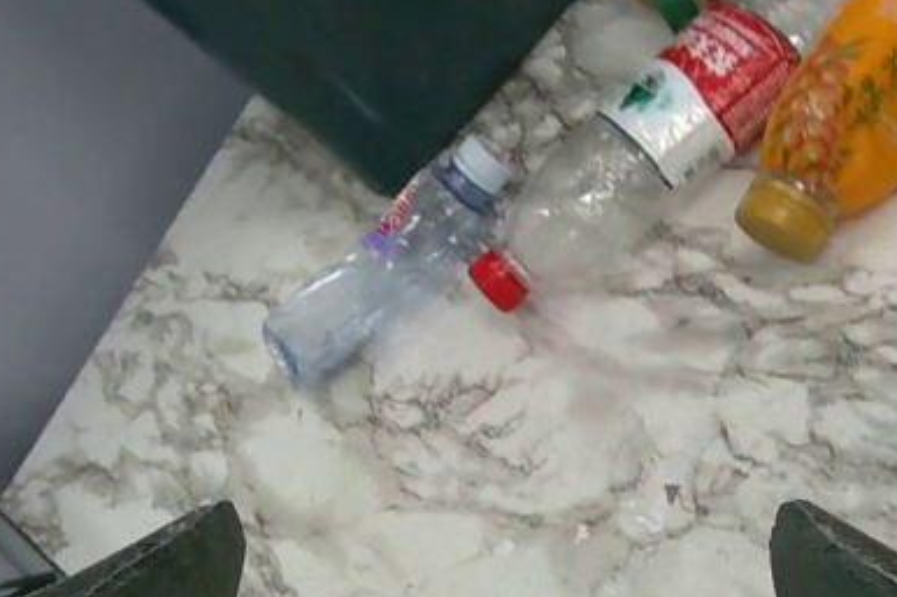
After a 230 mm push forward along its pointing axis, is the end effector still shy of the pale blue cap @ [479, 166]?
yes

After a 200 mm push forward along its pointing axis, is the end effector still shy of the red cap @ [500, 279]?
yes

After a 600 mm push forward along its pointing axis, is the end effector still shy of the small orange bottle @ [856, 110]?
no

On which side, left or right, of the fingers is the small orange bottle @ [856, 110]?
The small orange bottle @ [856, 110] lies to the gripper's right.

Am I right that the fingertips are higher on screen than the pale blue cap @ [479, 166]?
No.

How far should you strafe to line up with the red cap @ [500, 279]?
Laterally, the red cap @ [500, 279] lies away from the gripper tips by 1.1 cm to the left.

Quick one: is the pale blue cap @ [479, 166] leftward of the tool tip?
yes

